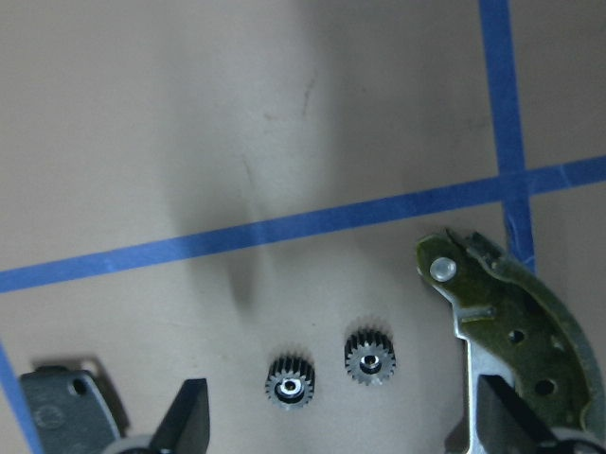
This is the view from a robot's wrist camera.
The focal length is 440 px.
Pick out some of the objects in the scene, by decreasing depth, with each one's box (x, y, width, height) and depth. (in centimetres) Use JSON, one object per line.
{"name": "small metal gear", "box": [265, 356, 49, 54], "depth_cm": 19.7}
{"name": "small metal gear", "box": [345, 329, 51, 56], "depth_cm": 19.2}
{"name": "curved metal bracket", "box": [417, 231, 187, 222], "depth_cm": 16.8}

